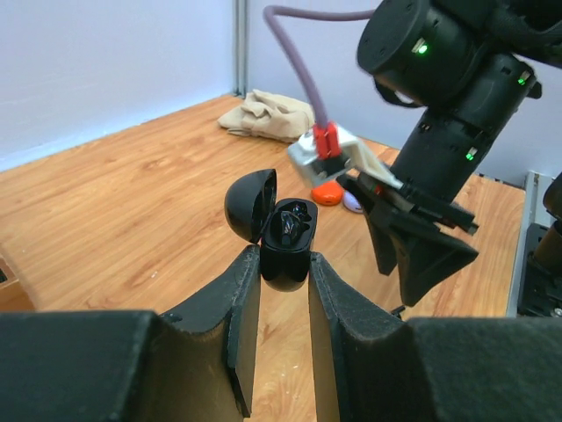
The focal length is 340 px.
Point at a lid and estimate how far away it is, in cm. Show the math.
Position in the image: (250, 197)
Endpoints: (228, 190), (272, 210)
Size in the image = sqrt((272 - 228)**2 + (210 - 190)**2) = 48 px
Real size ~ 2.0 cm
Depth = focal length * real size / size in the image = 340 * 2.0 / 48 = 14.2 cm
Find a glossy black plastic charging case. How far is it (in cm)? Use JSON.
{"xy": [284, 224], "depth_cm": 13.5}
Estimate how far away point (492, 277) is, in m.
0.430
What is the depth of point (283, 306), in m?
0.370
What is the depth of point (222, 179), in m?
0.564
